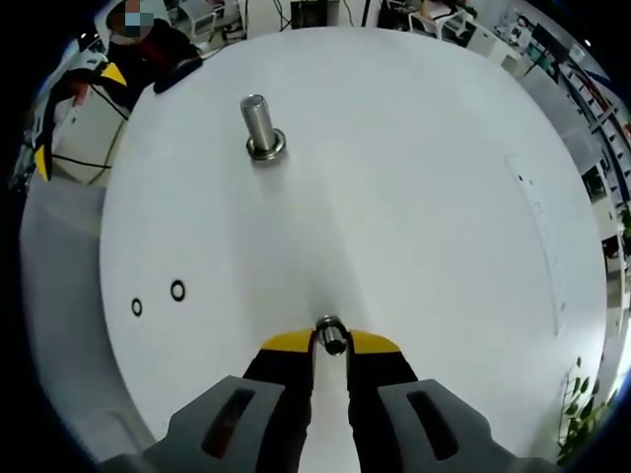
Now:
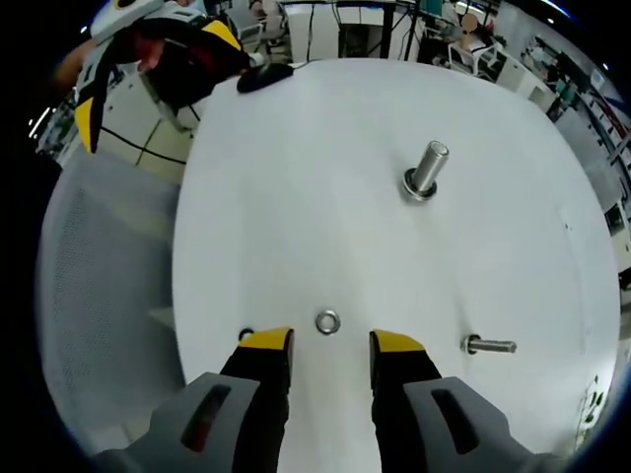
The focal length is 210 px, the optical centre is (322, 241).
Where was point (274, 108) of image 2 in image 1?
[176, 103]
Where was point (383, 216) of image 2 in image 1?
[233, 183]
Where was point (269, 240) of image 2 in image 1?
[149, 222]
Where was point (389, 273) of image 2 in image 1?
[231, 239]
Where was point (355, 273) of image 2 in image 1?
[202, 242]
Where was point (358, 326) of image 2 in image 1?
[203, 292]
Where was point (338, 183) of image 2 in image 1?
[202, 161]
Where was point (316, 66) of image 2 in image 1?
[229, 51]
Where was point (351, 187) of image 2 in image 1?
[211, 162]
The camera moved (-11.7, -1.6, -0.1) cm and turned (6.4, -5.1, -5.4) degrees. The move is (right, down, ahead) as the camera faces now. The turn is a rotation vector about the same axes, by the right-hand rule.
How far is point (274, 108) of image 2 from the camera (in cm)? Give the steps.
In image 1: (176, 103)
Lens distortion: too large to triangulate
Estimated depth: about 25.6 cm
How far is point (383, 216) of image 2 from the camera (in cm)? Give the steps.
In image 1: (233, 183)
Lens distortion: too large to triangulate
Estimated depth: about 18.6 cm
